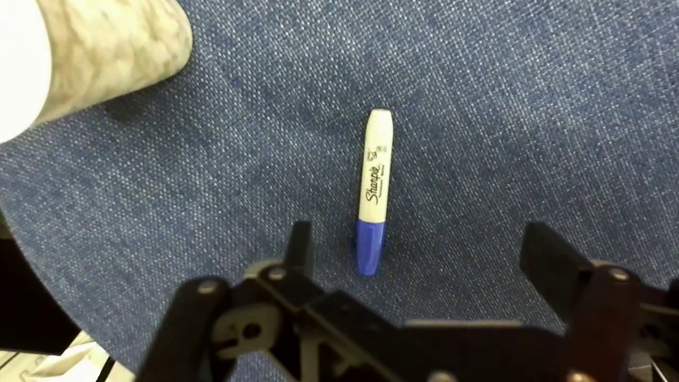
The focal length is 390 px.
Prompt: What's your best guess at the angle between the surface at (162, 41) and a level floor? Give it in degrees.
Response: 86°

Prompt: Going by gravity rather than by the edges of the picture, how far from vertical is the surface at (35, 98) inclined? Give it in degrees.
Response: 83°

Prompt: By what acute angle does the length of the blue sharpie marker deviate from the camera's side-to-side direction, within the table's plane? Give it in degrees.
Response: 88°

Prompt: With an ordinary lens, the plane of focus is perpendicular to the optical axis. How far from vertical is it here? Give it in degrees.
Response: 68°

